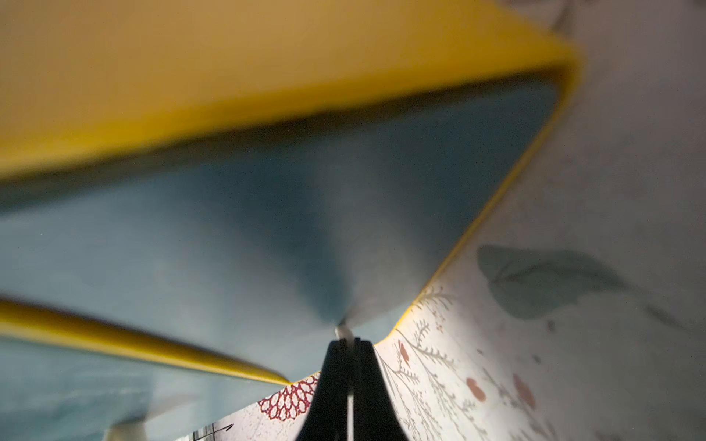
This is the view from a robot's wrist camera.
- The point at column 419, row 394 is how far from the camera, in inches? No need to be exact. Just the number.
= 6
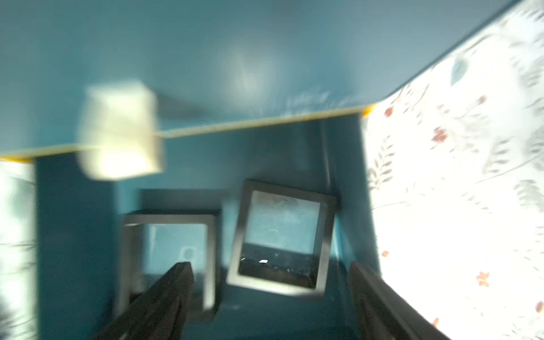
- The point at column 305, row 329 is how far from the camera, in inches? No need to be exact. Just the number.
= 6
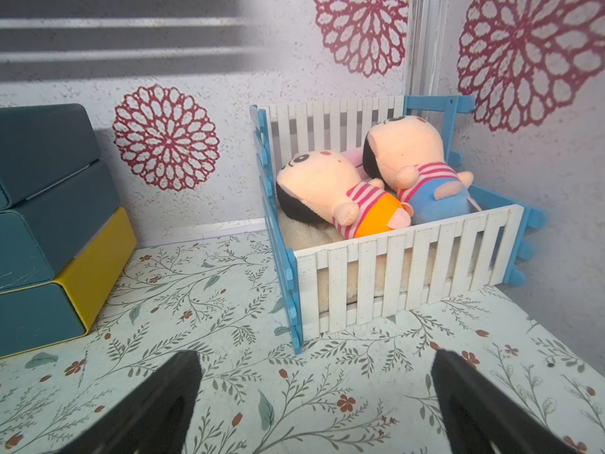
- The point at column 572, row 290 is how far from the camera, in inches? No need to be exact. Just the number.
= 10
